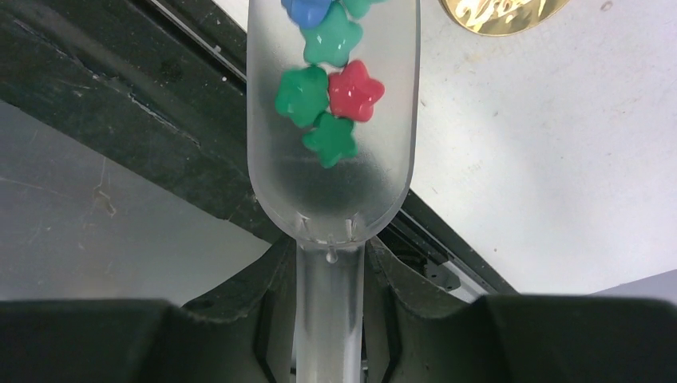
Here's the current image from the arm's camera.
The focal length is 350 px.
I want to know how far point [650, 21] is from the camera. 21.2 cm.
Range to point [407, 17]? 11.3 cm.
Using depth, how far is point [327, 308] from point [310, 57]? 8.8 cm.
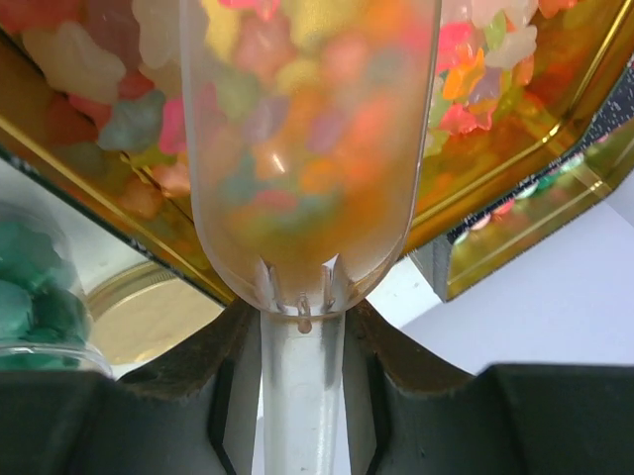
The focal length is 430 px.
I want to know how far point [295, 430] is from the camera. 12.4 cm.
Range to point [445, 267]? 26.3 cm.
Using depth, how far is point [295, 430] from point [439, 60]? 13.6 cm.
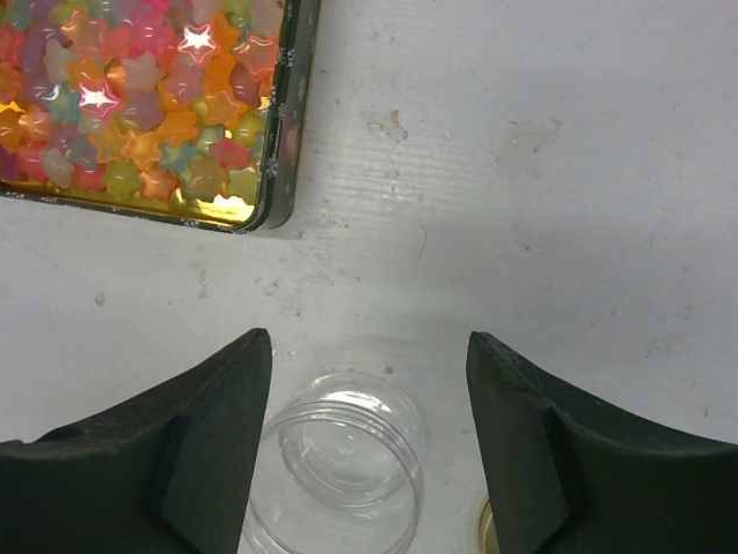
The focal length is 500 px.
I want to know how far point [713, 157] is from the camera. 24.1 cm.
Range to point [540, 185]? 25.1 cm.
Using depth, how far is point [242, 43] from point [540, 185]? 16.3 cm.
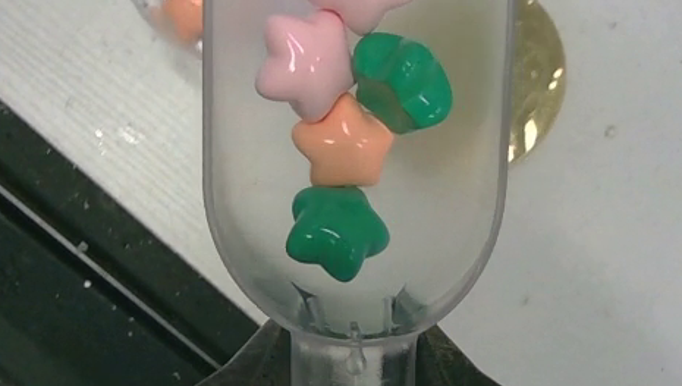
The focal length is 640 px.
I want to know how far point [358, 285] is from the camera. 12.4 cm.
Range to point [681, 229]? 29.7 cm.
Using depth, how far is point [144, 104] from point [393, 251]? 18.1 cm.
